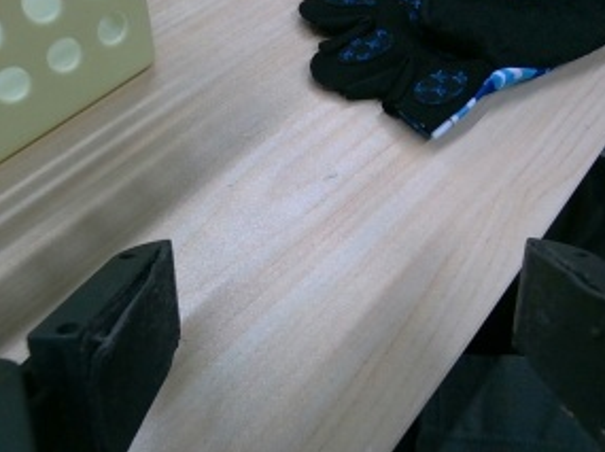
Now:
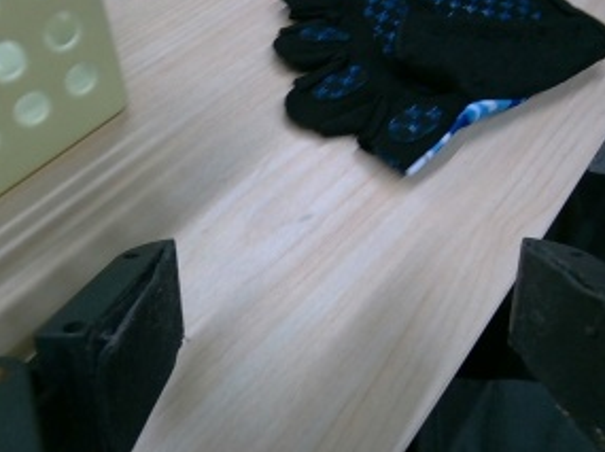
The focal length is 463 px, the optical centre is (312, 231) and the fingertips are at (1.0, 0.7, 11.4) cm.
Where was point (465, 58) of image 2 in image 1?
[492, 25]
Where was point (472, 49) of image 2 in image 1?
[499, 17]
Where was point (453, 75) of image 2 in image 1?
[479, 41]
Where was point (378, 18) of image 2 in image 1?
out of view
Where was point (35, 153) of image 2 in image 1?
[66, 102]
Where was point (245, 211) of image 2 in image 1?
[271, 167]
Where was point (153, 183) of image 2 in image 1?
[180, 138]
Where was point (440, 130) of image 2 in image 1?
[466, 95]
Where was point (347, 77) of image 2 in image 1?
[373, 41]
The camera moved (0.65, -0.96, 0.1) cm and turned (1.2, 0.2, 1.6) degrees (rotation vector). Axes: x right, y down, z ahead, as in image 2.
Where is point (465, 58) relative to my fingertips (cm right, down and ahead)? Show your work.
Same point in image 1: (492, 25)
Lens distortion: small
With the camera's turn undone = (492, 25) rotated by (-1.2, -0.2, -1.6) degrees = (483, 32)
Disparity in y = 32 - 58 = -26 px
Pixels from centre = 32 - 231 = -199 px
Depth = (focal length · move down - pixels from centre · move ahead) / disparity = (463 · (-0.96) - (-199) · 0.1) / (-26) = (-444.48 - (-19.9)) / (-26) = -424.58 / (-26) = 16.3 cm
Right of the camera ≈ 5.5 cm
Down from the camera ≈ -6.2 cm
Offset = (right, down, depth) - fingertips = (5.5, -6.2, 16.3) - (1.0, 0.7, 11.4) = (4.5, -6.9, 4.9) cm
If I closed now, would that point be between the fingertips? no
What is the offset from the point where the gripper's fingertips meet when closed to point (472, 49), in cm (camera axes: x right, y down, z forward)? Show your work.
Same point in image 1: (499, 17)
Lens distortion: small
With the camera's turn undone = (499, 17) rotated by (-1.2, -0.2, -1.6) degrees = (490, 24)
Disparity in y = 24 - 49 = -25 px
Pixels from centre = 24 - 231 = -207 px
Depth = (focal length · move down - pixels from centre · move ahead) / disparity = (463 · (-0.96) - (-207) · 0.1) / (-25) = (-444.48 - (-20.7)) / (-25) = -423.78 / (-25) = 17.0 cm
Right of the camera = (x - centre x) · depth / focal length = (472 - 312) · 17.0 / 463 = 5.9 cm
Down from the camera = (y - centre y) · depth / focal length = (49 - 231) · 17.0 / 463 = -6.7 cm
Offset = (right, down, depth) - fingertips = (5.9, -6.7, 17.0) - (1.0, 0.7, 11.4) = (4.9, -7.4, 5.6) cm
If I closed now, would that point be between the fingertips? no
